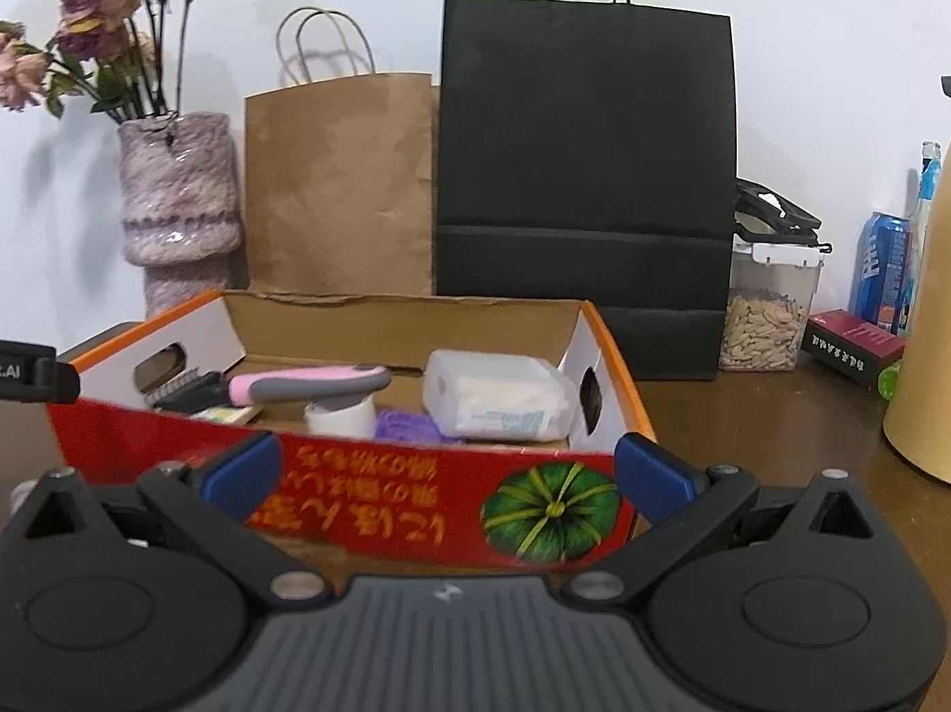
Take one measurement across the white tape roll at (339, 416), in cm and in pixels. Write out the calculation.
Actual size ≈ 4.5 cm
Edge pixels: (306, 426), (376, 416)
Apparent size = √((376 − 306)² + (426 − 416)²) = 71 px
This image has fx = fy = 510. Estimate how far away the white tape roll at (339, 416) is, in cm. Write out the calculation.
Distance from the camera = focal length × actual size ÷ apparent size = 510 × 4.5 ÷ 71 = 32.3 cm
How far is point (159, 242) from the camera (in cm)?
43.7
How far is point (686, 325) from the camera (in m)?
0.412
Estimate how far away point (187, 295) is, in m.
0.476
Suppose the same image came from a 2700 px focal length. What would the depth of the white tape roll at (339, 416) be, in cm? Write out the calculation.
Distance from the camera = focal length × actual size ÷ apparent size = 2700 × 4.5 ÷ 71 = 171.1 cm
